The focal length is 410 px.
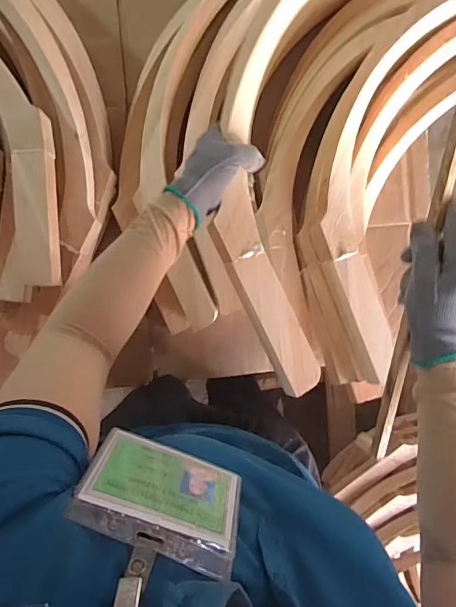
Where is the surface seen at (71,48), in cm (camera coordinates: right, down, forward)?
(-23.9, -39.2, 63.5)

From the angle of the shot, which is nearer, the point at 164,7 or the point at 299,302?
the point at 299,302

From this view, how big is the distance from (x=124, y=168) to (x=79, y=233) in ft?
0.465

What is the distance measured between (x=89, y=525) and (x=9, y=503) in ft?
0.140

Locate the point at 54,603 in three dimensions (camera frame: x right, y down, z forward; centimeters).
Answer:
(-7.7, 13.3, 18.3)

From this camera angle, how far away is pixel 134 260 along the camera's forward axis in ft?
1.383

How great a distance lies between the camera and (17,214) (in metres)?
0.556

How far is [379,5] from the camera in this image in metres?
0.676

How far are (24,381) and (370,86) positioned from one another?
569mm

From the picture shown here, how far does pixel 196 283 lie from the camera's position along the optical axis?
2.118 feet

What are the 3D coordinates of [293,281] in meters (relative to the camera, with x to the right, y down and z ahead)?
(0.099, -0.033, 0.627)

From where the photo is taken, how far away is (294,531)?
0.958ft

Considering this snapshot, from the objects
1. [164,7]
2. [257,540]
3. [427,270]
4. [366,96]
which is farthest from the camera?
[164,7]

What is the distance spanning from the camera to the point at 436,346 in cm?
38.1

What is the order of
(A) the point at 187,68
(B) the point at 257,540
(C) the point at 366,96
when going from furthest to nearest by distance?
(A) the point at 187,68 → (C) the point at 366,96 → (B) the point at 257,540

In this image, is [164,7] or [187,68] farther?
[164,7]

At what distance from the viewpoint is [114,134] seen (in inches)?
27.80

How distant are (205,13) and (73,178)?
0.322 metres

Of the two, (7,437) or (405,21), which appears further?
(405,21)

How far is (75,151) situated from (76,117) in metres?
0.048

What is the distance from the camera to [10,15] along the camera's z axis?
0.577 meters

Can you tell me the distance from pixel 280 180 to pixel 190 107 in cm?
19.0

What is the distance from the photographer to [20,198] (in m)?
0.552
